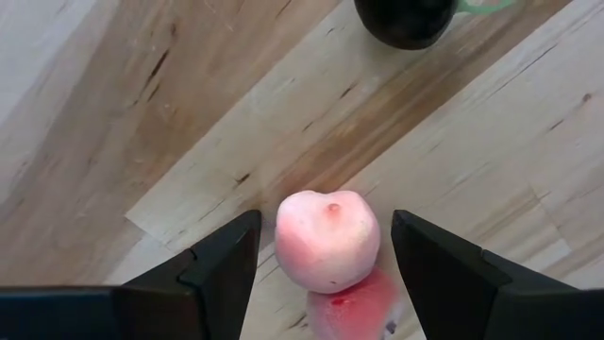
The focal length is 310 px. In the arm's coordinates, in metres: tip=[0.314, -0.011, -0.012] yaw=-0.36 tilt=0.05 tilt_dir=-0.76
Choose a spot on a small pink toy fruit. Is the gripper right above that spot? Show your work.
Small pink toy fruit: pixel (327, 239)
Going straight down, the gripper lands at: (332, 225)
Error right in the image ≈ -0.005 m
Error up in the image ≈ 0.010 m (measured parallel to the ground, though from here the point appears below the landing spot)
Image right, in the arm's axes = (cos(yaw), sin(yaw)) = (cos(-0.36), sin(-0.36)) = (0.936, -0.352)
Image up, in the arm's axes = (-sin(yaw), cos(yaw)) = (0.352, 0.936)
Move = error right × image right + error up × image up = -0.005 × (0.936, -0.352) + 0.010 × (0.352, 0.936) = (-0.001, 0.011) m
Target = tip + move = (0.314, -0.011) + (-0.001, 0.011) = (0.313, 0.000) m
Distance to move = √((-0.001)² + 0.011²) = 0.011 m
Lined up (within 0.02 m)? 0.011 < 0.02, so yes
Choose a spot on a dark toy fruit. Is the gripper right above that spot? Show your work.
Dark toy fruit: pixel (406, 18)
Going straight down, the gripper lands at: (332, 225)
Error right in the image ≈ 0.013 m
Error up in the image ≈ 0.065 m
Image right, in the arm's axes = (cos(yaw), sin(yaw)) = (cos(-0.36), sin(-0.36)) = (0.936, -0.352)
Image up, in the arm's axes = (-sin(yaw), cos(yaw)) = (0.352, 0.936)
Move = error right × image right + error up × image up = 0.013 × (0.936, -0.352) + 0.065 × (0.352, 0.936) = (0.035, 0.056) m
Target = tip + move = (0.314, -0.011) + (0.035, 0.056) = (0.349, 0.045) m
Distance to move = √(0.035² + 0.056²) = 0.066 m
Lined up (within 0.02 m)? 0.066 ≥ 0.02, so no
